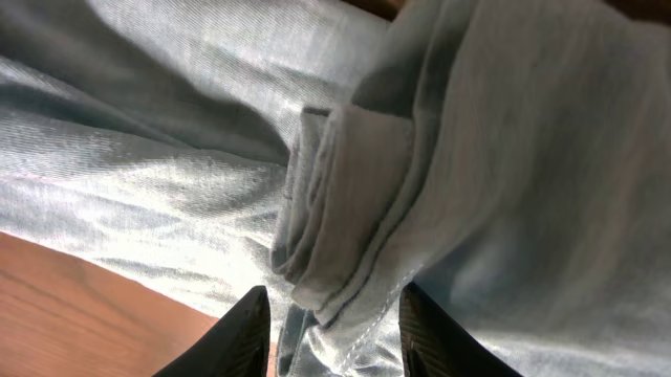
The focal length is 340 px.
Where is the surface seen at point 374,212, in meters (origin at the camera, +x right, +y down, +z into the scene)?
(0.010, 0.006, 0.082)

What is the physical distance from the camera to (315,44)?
0.085 metres

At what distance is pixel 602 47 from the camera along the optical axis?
0.231 feet

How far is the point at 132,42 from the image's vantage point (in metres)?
0.095

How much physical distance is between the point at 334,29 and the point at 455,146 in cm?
4.0

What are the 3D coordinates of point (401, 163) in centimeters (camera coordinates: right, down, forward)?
(1.6, -0.5, 8.0)

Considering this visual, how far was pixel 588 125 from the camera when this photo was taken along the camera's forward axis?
3.00 inches

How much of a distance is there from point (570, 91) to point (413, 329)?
64 mm

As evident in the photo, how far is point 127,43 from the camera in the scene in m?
0.096

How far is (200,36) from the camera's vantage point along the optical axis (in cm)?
8.9

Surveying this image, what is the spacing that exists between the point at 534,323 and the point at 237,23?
115 mm

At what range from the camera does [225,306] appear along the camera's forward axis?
0.480 ft

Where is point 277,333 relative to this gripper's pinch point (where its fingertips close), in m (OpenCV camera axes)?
(-0.022, 0.024, 0.042)

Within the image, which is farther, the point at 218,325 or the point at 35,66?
the point at 35,66

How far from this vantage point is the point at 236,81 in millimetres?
93

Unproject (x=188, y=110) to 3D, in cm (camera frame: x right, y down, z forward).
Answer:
(-4.3, -2.3, 10.1)

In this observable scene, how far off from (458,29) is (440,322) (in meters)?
0.062

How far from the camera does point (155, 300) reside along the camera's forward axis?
164 mm

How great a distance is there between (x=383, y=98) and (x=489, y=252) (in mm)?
49

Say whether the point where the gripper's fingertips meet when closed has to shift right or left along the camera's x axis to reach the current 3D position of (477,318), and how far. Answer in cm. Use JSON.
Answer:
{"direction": "right", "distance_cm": 4.3}

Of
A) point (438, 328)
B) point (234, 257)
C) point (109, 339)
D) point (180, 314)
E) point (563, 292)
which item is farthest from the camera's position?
point (109, 339)

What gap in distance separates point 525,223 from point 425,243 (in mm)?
27

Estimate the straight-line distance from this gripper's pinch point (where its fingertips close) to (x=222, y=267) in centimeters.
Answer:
6.0

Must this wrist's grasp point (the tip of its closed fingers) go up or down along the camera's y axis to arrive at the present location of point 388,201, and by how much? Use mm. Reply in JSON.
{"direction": "up", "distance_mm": 31}

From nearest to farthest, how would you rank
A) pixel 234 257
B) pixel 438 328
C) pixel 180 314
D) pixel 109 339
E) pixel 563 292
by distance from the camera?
pixel 438 328
pixel 563 292
pixel 234 257
pixel 180 314
pixel 109 339

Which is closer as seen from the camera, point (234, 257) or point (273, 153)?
point (273, 153)
